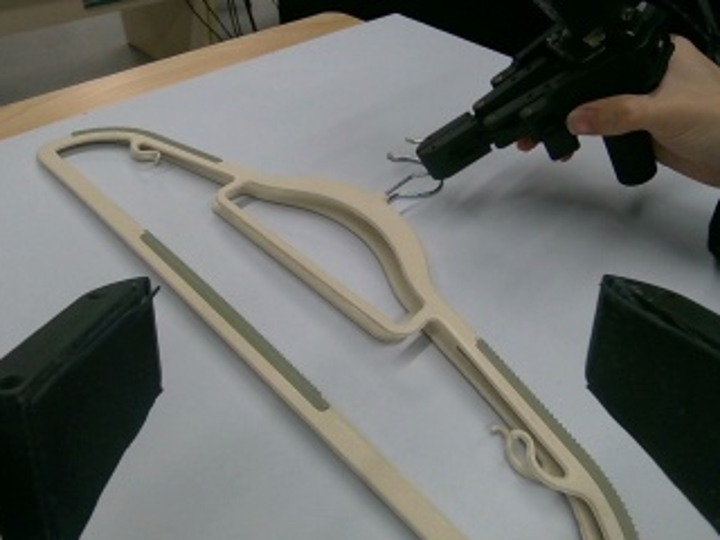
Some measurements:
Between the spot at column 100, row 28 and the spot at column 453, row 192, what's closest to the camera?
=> Closer: the spot at column 453, row 192
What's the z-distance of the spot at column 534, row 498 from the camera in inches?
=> Around 8.0 inches.
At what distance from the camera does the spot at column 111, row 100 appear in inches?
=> It's 17.0 inches away.
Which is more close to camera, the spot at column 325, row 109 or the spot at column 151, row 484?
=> The closer one is the spot at column 151, row 484.
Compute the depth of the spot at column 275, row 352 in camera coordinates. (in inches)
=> It's 9.4 inches away.
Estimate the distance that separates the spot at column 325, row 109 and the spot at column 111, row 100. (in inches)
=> Around 7.9 inches, point to point.
